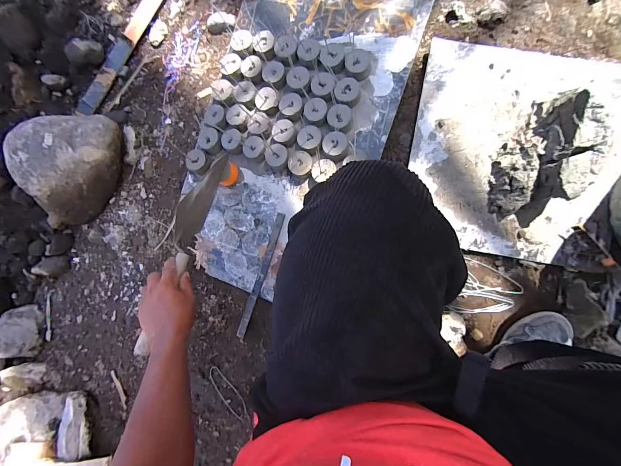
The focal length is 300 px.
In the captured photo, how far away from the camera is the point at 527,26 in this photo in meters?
0.646

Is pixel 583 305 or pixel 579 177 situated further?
pixel 583 305

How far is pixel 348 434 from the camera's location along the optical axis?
0.292 meters

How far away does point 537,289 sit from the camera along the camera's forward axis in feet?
2.118

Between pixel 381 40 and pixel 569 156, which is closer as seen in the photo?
pixel 569 156

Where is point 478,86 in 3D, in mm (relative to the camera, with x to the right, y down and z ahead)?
(352, -307, 633)

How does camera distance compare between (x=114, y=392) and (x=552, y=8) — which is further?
(x=114, y=392)

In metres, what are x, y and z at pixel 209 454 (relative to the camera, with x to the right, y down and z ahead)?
(-0.230, 0.503, 0.688)

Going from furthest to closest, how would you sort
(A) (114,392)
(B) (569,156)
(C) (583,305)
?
(A) (114,392), (C) (583,305), (B) (569,156)

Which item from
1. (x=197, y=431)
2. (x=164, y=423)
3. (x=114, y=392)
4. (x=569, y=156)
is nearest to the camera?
(x=164, y=423)

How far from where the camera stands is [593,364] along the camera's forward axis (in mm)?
400

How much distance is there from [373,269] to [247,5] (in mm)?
796

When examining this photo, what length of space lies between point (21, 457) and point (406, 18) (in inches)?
57.23

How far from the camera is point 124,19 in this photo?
0.921 m

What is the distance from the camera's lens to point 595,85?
2.019 feet

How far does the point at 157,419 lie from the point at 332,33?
80.2cm

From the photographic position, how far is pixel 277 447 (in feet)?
1.095

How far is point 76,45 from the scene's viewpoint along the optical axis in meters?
0.872

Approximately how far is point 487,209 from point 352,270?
522 millimetres

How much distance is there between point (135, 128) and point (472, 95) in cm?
86.3

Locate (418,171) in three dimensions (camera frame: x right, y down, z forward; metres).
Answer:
(0.231, -0.133, 0.650)

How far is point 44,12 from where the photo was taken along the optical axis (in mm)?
925

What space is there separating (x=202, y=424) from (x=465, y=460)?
62.0 centimetres
